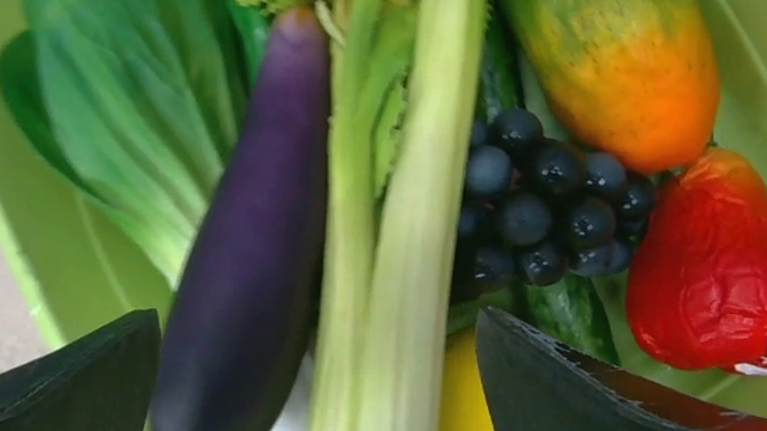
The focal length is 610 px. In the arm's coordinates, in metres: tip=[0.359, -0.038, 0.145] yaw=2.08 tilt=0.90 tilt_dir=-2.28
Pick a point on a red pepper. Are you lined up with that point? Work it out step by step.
Red pepper: at (729, 276)
Going straight down, the gripper lands at: (367, 302)
Gap right in the image ≈ 0.102 m
Gap up in the image ≈ 0.007 m
Image right, in the arm's axes = (cos(yaw), sin(yaw)) = (cos(2.08), sin(2.08)) = (-0.487, 0.873)
Image up, in the arm's axes = (-sin(yaw), cos(yaw)) = (-0.873, -0.487)
Move = gap right × image right + gap up × image up = 0.102 × (-0.487, 0.873) + 0.007 × (-0.873, -0.487) = (-0.056, 0.086) m
Target = tip + move = (0.359, -0.038) + (-0.056, 0.086) = (0.303, 0.048) m
Distance to move = √((-0.056)² + 0.086²) = 0.103 m
Lined up (within 0.02 m)? 0.103 ≥ 0.02, so no
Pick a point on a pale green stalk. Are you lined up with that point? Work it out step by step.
Pale green stalk: at (405, 248)
Going straight down, the gripper lands at: (367, 302)
Gap right in the image ≈ 0.011 m
Gap up in the image ≈ 0.016 m
Image right, in the arm's axes = (cos(yaw), sin(yaw)) = (cos(2.08), sin(2.08)) = (-0.487, 0.873)
Image up, in the arm's axes = (-sin(yaw), cos(yaw)) = (-0.873, -0.487)
Move = gap right × image right + gap up × image up = 0.011 × (-0.487, 0.873) + 0.016 × (-0.873, -0.487) = (-0.019, 0.002) m
Target = tip + move = (0.359, -0.038) + (-0.019, 0.002) = (0.340, -0.036) m
Distance to move = √((-0.019)² + 0.002²) = 0.019 m
Lined up (within 0.02 m)? 0.019 < 0.02, so yes
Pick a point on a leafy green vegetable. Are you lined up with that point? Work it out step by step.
Leafy green vegetable: at (123, 80)
Going straight down, the gripper lands at: (367, 302)
Gap right in the image ≈ -0.102 m
Gap up in the image ≈ 0.080 m
Image right, in the arm's axes = (cos(yaw), sin(yaw)) = (cos(2.08), sin(2.08)) = (-0.487, 0.873)
Image up, in the arm's axes = (-sin(yaw), cos(yaw)) = (-0.873, -0.487)
Move = gap right × image right + gap up × image up = -0.102 × (-0.487, 0.873) + 0.080 × (-0.873, -0.487) = (-0.020, -0.128) m
Target = tip + move = (0.359, -0.038) + (-0.020, -0.128) = (0.339, -0.166) m
Distance to move = √((-0.020)² + (-0.128)²) = 0.130 m
Lined up (within 0.02 m)? 0.130 ≥ 0.02, so no
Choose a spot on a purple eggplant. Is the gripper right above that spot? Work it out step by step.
Purple eggplant: at (248, 248)
Going straight down, the gripper lands at: (367, 302)
Gap right in the image ≈ -0.041 m
Gap up in the image ≈ 0.016 m
Image right, in the arm's axes = (cos(yaw), sin(yaw)) = (cos(2.08), sin(2.08)) = (-0.487, 0.873)
Image up, in the arm's axes = (-sin(yaw), cos(yaw)) = (-0.873, -0.487)
Move = gap right × image right + gap up × image up = -0.041 × (-0.487, 0.873) + 0.016 × (-0.873, -0.487) = (0.006, -0.044) m
Target = tip + move = (0.359, -0.038) + (0.006, -0.044) = (0.365, -0.082) m
Distance to move = √(0.006² + (-0.044)²) = 0.044 m
Lined up (within 0.02 m)? 0.044 ≥ 0.02, so no
